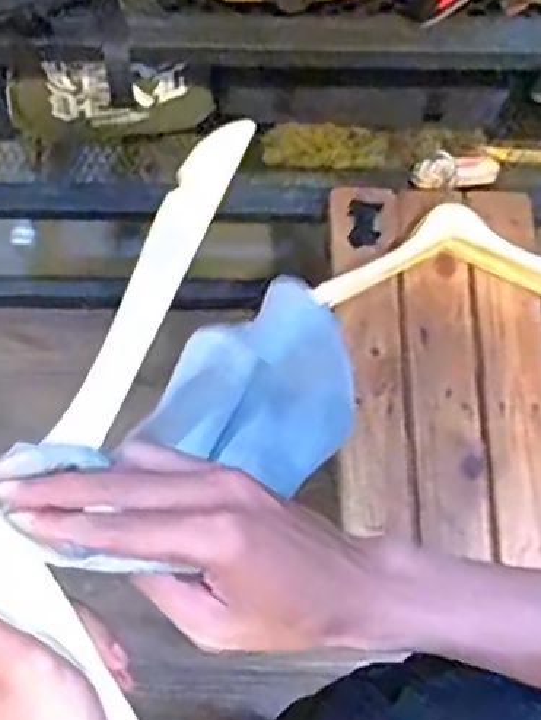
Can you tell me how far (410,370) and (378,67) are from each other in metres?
0.36

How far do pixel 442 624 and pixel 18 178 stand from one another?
1037 mm

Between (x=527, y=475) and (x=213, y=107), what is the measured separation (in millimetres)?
656

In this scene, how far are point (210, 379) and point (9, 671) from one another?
21.2cm

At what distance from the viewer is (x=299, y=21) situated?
94.2cm

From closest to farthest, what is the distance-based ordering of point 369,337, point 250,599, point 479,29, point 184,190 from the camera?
1. point 250,599
2. point 184,190
3. point 479,29
4. point 369,337

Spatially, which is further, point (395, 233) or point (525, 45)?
point (395, 233)

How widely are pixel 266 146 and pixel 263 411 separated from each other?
0.81 metres

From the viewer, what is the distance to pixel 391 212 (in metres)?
1.20

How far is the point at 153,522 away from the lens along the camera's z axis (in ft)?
1.08

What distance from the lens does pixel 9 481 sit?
0.34 metres

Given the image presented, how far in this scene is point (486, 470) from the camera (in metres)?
1.07

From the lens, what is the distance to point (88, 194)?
120.3 cm

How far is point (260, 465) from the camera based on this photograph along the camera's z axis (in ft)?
1.52

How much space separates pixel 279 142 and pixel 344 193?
0.412ft

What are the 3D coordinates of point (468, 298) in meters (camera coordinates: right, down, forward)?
(0.257, -0.077, 1.151)

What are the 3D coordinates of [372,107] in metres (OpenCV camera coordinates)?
(0.133, -0.341, 1.206)

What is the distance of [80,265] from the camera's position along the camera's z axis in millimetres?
1567

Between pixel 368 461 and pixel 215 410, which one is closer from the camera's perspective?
pixel 215 410

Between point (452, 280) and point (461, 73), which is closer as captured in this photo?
point (461, 73)

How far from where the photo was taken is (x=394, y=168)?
125.5 cm

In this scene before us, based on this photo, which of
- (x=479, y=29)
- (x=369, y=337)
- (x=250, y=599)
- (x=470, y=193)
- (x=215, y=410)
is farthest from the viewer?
(x=470, y=193)

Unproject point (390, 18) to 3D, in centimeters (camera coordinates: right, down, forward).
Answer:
(12.2, -36.1, 95.7)
